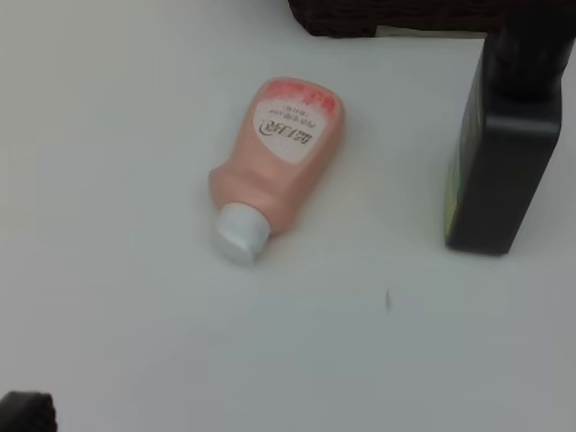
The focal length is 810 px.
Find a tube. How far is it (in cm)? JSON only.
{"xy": [273, 164], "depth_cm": 42.7}
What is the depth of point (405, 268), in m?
0.429
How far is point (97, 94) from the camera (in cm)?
49.2
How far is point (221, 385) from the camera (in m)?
0.387
